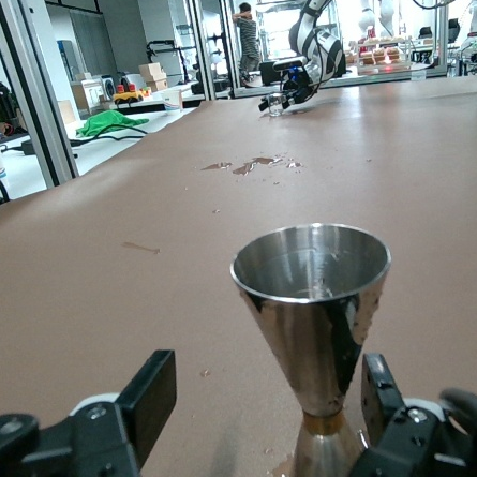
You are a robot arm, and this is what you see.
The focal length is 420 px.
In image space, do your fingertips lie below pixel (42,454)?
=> No.
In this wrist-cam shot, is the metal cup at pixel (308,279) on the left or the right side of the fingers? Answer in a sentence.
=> Compared with the jaws, the metal cup at pixel (308,279) is off to the right.
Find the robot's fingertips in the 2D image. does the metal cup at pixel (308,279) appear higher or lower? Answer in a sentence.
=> The metal cup at pixel (308,279) is higher in the 2D image.
